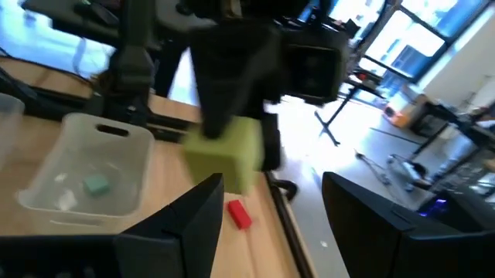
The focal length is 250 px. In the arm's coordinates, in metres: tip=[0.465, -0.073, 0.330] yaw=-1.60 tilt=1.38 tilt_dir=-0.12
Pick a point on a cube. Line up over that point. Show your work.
Cube: at (228, 154)
Where the gripper would land: below the picture
Offset right in the picture ≈ -0.021 m
Offset up in the picture ≈ 0.011 m
Picture right, in the arm's axes = (cos(yaw), sin(yaw)) = (cos(-1.60), sin(-1.60)) = (-0.029, -1.000)
Picture up, in the arm's axes = (-sin(yaw), cos(yaw)) = (1.000, -0.029)
Move = offset right × picture right + offset up × picture up = -0.021 × (-0.029, -1.000) + 0.011 × (1.000, -0.029) = (0.012, 0.021) m
Goal = tip + move = (0.465, -0.073) + (0.012, 0.021) = (0.477, -0.052) m
Length of the move = √(0.012² + 0.021²) = 0.024 m
Lined up to begin with (within 0.02 m)? 0.024 ≥ 0.02, so no
